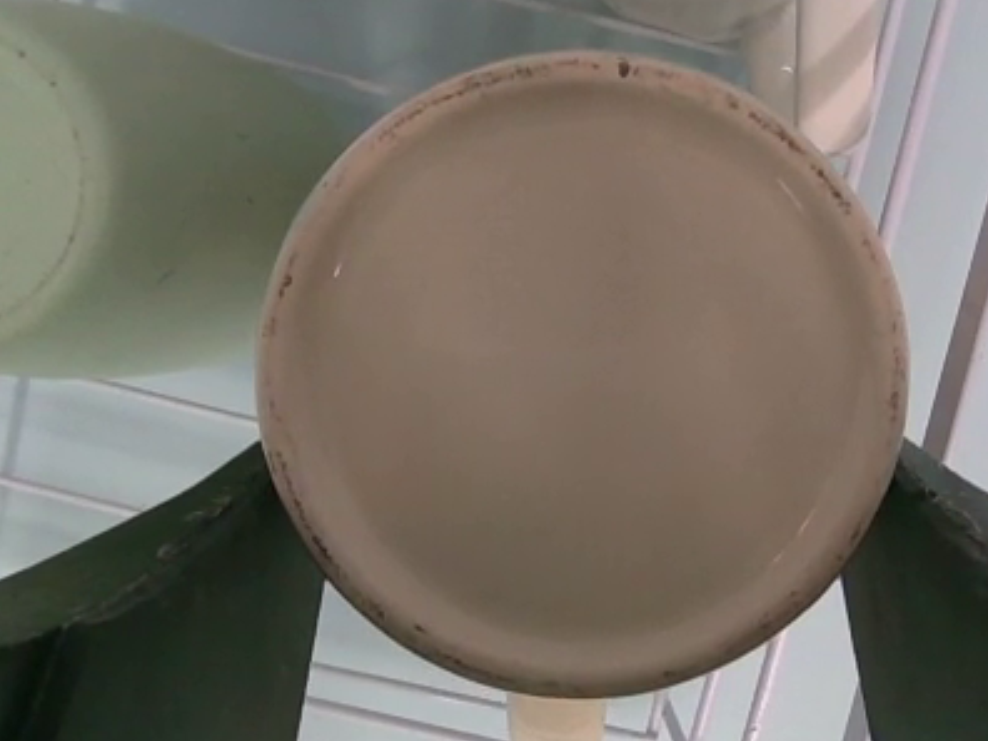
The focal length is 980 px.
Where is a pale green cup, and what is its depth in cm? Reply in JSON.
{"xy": [51, 188], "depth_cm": 14.1}
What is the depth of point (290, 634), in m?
0.119
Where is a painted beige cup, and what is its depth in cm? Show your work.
Pixel: (582, 338)
Edge pixels: (439, 87), (727, 663)
Size in the image = sqrt((727 - 439)**2 + (663 - 87)**2) = 644 px
Physical size ~ 7.2 cm
Depth = focal length * physical size / size in the image = 980 * 7.2 / 644 = 11.0 cm
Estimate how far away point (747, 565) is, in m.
0.111
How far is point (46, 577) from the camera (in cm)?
8.7
